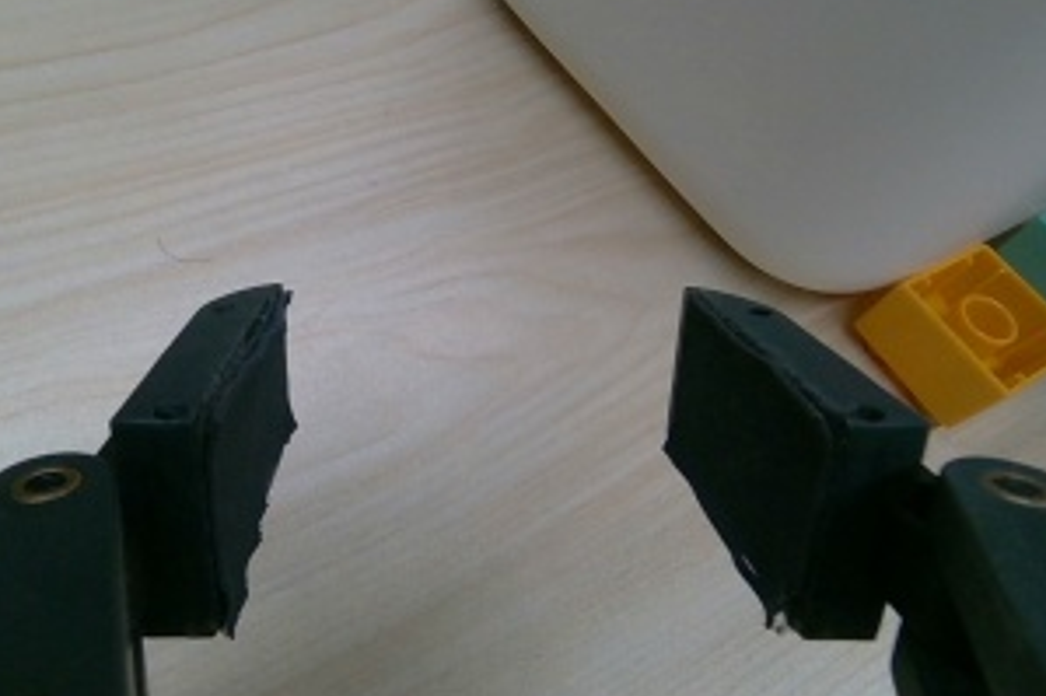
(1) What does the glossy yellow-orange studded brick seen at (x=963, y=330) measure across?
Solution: Approximately 3.7 centimeters
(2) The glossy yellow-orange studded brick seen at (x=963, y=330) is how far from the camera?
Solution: Approximately 17.1 centimeters
